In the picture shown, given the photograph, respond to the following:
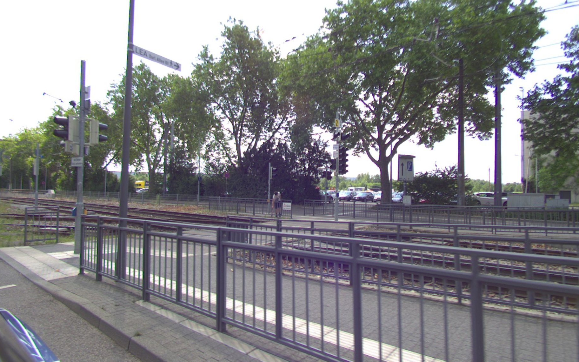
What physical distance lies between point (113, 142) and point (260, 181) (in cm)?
3759

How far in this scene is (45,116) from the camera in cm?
5779

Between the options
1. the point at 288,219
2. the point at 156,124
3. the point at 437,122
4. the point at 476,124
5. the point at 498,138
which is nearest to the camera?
the point at 288,219

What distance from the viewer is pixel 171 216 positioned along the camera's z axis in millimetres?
14587

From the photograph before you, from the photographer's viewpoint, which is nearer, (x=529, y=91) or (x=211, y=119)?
(x=529, y=91)

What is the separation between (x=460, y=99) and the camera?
25.5 metres

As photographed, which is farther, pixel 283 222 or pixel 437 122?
pixel 437 122

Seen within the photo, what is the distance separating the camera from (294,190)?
1297 inches

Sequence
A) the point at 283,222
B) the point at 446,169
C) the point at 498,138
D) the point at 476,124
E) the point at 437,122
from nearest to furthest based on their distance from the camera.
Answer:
1. the point at 283,222
2. the point at 498,138
3. the point at 446,169
4. the point at 476,124
5. the point at 437,122

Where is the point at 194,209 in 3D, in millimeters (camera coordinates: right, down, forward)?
(-5937, 1730, 19511)

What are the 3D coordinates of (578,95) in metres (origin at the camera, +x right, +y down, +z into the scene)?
(19.33, -5.58, 21.84)

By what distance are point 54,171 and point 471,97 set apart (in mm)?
84240

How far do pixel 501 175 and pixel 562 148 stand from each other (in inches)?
166

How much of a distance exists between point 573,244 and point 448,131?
2669 cm

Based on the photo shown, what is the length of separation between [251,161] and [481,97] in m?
21.9

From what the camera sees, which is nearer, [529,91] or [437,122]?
[529,91]

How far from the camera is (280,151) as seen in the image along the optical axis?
3244 centimetres

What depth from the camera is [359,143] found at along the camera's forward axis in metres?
29.8

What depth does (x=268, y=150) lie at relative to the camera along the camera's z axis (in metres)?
34.5

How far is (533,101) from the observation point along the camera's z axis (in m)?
20.9

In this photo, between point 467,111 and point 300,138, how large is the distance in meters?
12.9

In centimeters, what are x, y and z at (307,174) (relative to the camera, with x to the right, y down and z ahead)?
(180, -67, 3252)

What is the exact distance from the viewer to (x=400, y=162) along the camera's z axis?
963 inches
